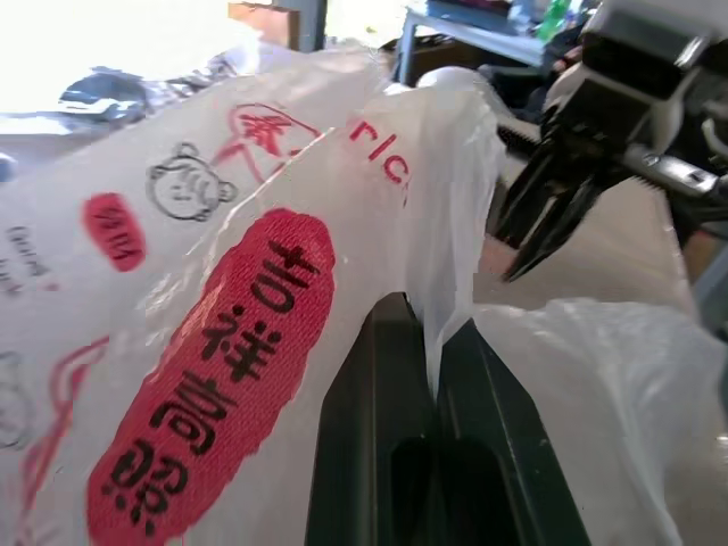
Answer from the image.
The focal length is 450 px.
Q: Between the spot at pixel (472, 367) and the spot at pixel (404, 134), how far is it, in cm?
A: 7.7 cm
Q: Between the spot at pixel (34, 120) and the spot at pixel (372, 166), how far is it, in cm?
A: 44.3 cm
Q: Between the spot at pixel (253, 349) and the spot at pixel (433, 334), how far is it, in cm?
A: 4.3 cm
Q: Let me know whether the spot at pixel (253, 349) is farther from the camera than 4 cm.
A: yes
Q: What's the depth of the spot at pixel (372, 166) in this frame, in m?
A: 0.119 m
